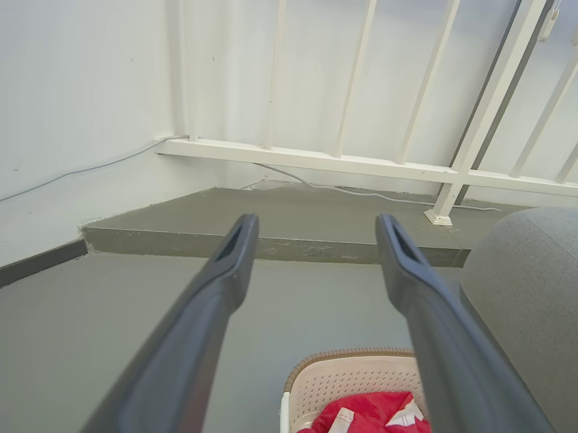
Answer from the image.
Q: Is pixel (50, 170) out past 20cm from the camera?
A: yes
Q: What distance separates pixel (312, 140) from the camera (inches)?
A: 39.5
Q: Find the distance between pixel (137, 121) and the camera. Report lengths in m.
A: 0.666
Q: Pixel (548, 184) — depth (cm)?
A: 84.9
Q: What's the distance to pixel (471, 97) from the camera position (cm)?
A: 92.2
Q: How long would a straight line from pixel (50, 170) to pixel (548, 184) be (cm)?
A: 130.8
